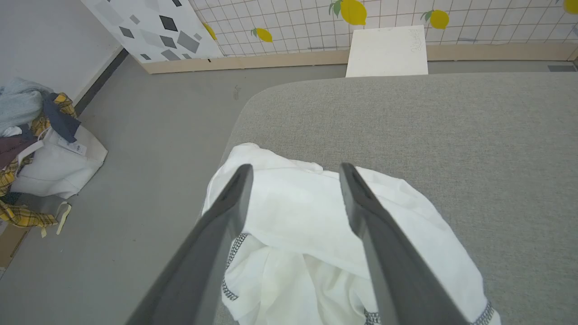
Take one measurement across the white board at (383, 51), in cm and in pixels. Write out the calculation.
Real size ~ 21.9 cm
Edge pixels: (349, 53), (425, 49)
Size in pixels = sqrt((425 - 349)**2 + (53 - 49)**2) = 76 px
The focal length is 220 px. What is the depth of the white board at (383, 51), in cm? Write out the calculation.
Depth = focal length * real size / size in pixels = 220 * 21.9 / 76 = 63.4 cm
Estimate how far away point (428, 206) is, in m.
0.210
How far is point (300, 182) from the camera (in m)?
0.224
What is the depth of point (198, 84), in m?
1.136
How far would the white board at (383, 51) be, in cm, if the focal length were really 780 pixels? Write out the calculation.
Depth = focal length * real size / size in pixels = 780 * 21.9 / 76 = 224.8 cm
